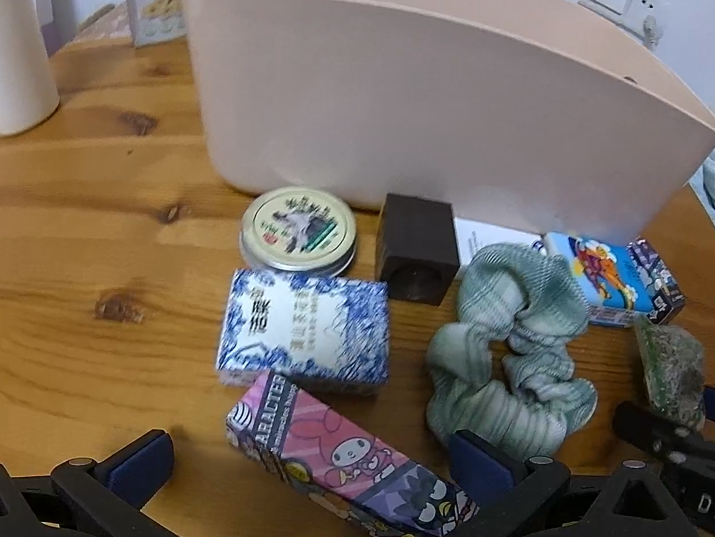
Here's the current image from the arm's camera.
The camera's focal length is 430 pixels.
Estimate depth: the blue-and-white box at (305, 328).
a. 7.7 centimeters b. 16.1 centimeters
b.
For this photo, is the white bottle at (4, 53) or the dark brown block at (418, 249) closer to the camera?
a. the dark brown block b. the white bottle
a.
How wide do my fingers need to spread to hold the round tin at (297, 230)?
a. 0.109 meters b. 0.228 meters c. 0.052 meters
c.
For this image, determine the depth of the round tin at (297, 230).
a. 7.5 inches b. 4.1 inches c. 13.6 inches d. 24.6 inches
a.
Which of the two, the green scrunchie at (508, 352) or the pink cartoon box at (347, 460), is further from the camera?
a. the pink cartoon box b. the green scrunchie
b.
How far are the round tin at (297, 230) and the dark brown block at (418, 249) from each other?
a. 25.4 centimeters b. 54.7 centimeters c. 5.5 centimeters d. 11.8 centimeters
c.
